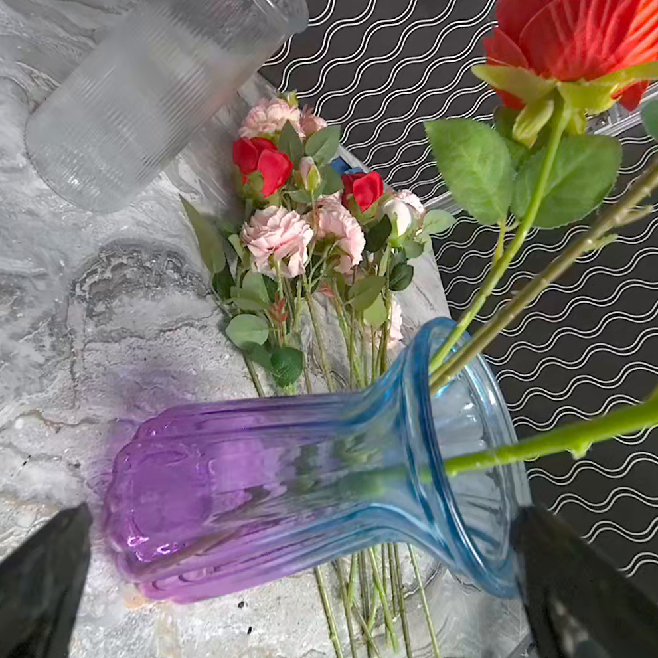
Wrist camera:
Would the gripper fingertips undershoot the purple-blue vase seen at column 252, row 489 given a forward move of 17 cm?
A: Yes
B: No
B
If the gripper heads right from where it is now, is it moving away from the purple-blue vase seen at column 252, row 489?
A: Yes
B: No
A
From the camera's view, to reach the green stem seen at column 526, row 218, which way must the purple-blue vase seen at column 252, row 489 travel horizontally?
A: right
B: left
A
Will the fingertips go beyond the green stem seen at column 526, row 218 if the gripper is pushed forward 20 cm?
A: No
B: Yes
B
